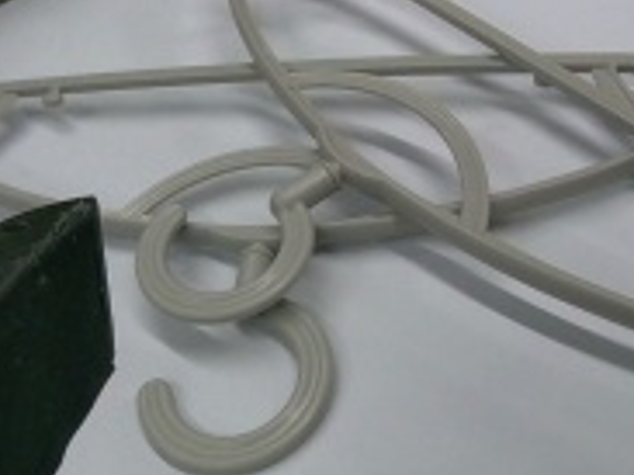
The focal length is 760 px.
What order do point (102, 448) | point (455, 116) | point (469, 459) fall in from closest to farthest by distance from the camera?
point (469, 459) → point (102, 448) → point (455, 116)

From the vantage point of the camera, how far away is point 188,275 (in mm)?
293

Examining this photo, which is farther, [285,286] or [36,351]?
[285,286]

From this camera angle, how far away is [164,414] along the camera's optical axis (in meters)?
0.249

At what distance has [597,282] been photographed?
26.2cm

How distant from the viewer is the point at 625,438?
0.730ft

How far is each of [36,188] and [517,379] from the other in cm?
22.1

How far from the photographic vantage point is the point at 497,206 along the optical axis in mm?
282

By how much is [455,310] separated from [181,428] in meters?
0.098

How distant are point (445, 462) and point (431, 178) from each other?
123mm

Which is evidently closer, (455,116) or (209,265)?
(209,265)

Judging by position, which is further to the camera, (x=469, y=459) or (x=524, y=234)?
(x=524, y=234)

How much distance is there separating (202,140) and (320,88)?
0.061 metres

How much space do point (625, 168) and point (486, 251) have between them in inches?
2.93

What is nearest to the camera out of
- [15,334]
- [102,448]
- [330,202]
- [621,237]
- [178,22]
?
[15,334]

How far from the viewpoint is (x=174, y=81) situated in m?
0.357

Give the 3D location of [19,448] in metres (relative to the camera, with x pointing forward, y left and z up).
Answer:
(0.077, 0.029, -0.020)

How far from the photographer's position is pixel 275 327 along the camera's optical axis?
264 mm

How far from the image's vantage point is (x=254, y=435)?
0.786 ft

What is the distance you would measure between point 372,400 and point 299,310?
41 millimetres

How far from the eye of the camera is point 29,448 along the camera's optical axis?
3.12 inches

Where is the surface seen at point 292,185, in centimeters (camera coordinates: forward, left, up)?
(28.2, 0.8, 2.0)

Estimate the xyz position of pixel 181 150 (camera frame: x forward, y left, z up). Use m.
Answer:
(0.342, 0.060, 0.039)
